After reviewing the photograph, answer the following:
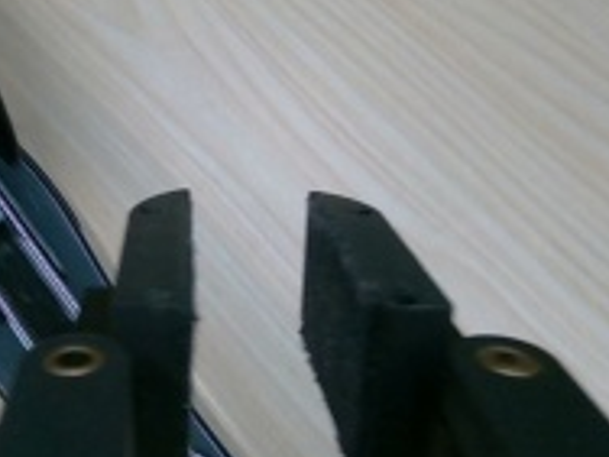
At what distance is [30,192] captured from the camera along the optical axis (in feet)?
0.615

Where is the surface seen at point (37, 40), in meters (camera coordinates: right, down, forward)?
(-0.099, -0.070, 0.247)

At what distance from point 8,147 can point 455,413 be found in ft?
0.509

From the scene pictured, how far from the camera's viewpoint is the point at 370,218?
98 mm

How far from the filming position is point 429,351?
7.9 cm

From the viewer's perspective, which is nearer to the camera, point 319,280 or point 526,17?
point 319,280

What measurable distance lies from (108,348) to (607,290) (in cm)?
21.2

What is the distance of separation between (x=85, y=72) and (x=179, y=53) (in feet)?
0.117

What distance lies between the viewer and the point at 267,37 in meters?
0.266

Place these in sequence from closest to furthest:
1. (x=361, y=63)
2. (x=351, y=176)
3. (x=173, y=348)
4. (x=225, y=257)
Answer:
(x=173, y=348) → (x=225, y=257) → (x=351, y=176) → (x=361, y=63)

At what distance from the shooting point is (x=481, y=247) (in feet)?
0.807

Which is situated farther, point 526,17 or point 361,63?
point 526,17

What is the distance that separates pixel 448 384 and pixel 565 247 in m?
0.190

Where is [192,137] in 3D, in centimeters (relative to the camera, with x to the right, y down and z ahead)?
(-3.9, -3.2, 24.2)

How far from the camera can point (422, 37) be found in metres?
0.279

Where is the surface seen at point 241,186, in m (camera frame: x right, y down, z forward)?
(-0.022, -0.014, 0.239)

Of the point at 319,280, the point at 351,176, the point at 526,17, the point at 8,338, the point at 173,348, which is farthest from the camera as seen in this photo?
the point at 526,17

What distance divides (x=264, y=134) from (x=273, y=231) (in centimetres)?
3.7

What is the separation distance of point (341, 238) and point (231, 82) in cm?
17.5

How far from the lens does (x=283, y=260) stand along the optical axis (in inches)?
9.08

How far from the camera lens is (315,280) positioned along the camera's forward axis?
10.1cm

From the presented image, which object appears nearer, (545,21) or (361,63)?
(361,63)

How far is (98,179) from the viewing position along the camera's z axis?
22.9 centimetres
